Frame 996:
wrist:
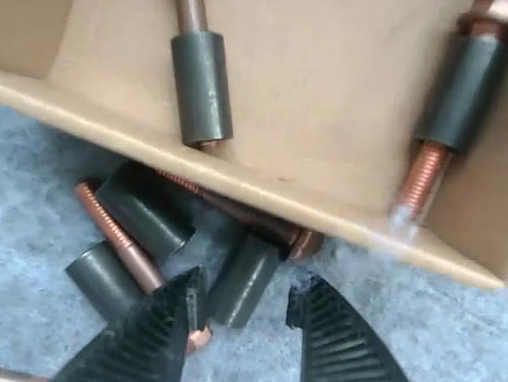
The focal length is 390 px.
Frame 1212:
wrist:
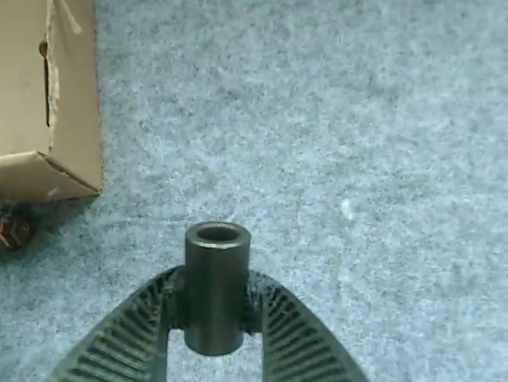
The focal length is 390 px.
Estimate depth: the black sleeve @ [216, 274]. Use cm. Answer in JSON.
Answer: {"estimate_cm": 10.4}
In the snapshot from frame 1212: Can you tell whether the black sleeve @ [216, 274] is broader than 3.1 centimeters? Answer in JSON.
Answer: {"estimate": false}
